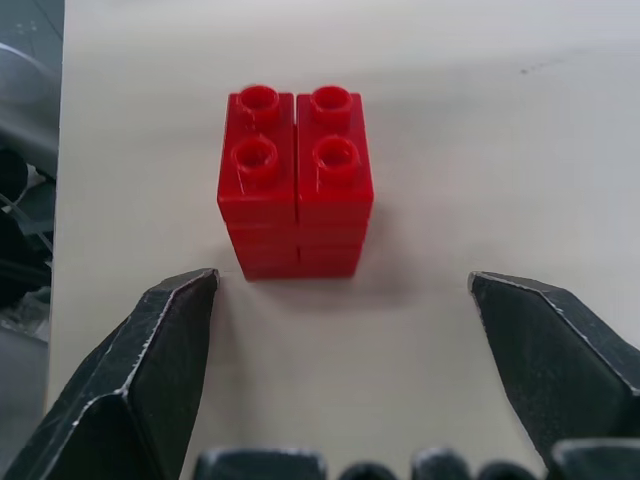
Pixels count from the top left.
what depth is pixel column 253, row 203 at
8.1 cm
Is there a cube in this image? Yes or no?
yes
